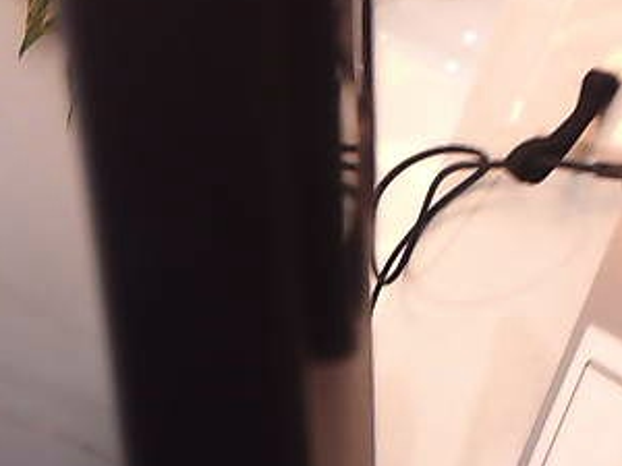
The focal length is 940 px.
Operator: Check whether the distance from the camera to the phone at pixel (218, 297) exceeds 3 centimetres.
Robot: yes
Operator: Let me know the depth of the point at (52, 438).
Robot: 104.4 centimetres
Operator: what depth is the point at (455, 25) at
Robot: 54.8 centimetres
Operator: I'd like the distance from the camera to the point at (166, 394).
Robot: 5.8 centimetres
Operator: What's the distance to the point at (618, 104) from the camera position?
Robot: 32.5 centimetres
Operator: Please report the distance between the lens and the point at (479, 183).
Robot: 42.4 centimetres
Operator: Report the depth value at the point at (19, 355).
Robot: 101.1 centimetres
